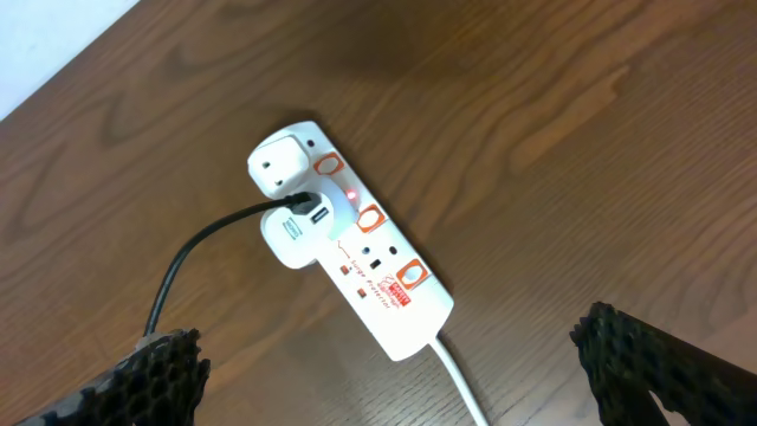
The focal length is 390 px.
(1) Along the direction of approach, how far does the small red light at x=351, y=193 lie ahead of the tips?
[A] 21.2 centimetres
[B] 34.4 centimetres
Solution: [A]
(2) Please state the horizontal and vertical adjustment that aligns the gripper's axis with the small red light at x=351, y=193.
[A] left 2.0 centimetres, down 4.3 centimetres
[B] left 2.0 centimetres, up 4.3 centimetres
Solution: [A]
